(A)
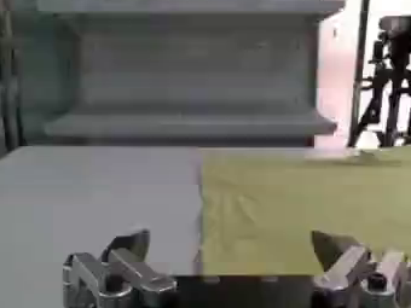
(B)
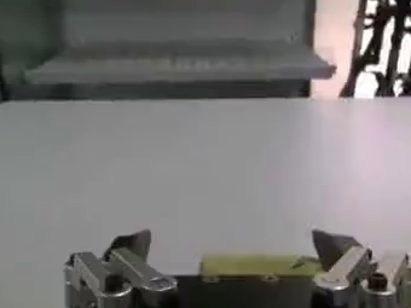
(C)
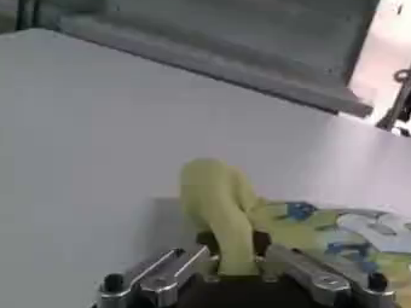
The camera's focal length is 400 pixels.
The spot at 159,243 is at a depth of 235 millimetres.
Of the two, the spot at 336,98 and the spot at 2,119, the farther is the spot at 336,98.
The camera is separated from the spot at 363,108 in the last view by 1120 millimetres.
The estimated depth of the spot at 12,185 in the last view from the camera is 247 millimetres.
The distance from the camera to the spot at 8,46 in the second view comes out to 1078 millimetres.
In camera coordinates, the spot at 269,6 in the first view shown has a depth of 1123 millimetres.
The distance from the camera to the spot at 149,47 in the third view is 1101 millimetres.
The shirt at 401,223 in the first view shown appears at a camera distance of 458 millimetres.
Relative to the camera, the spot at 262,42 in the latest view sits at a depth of 1415 millimetres.
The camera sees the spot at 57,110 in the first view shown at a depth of 1364 millimetres.
